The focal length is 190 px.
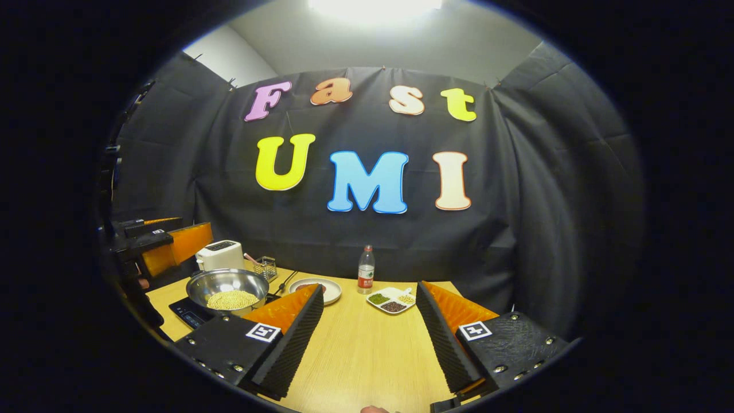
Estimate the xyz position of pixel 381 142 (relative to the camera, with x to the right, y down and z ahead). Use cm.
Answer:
(6.1, -35.7, 78.9)

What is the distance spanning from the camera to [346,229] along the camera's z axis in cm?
80.0

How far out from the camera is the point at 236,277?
0.459 meters

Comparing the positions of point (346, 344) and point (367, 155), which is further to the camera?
point (367, 155)

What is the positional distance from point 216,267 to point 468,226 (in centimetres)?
105.7

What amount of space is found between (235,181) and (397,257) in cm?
95.7

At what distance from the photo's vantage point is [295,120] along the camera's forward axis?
32.19 inches

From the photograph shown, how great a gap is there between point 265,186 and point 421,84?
3.473ft

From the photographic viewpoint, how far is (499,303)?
64.4cm

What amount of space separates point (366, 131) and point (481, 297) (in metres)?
1.087

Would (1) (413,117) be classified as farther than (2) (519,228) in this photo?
Yes

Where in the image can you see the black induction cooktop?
[186,314]

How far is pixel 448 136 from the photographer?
2.473 feet

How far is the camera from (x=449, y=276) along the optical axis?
0.744 m

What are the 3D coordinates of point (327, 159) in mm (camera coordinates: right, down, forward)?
(-188, -270, 806)

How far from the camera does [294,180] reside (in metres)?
0.805

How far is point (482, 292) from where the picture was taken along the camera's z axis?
69.1 cm

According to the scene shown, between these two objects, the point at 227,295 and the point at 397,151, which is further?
the point at 397,151
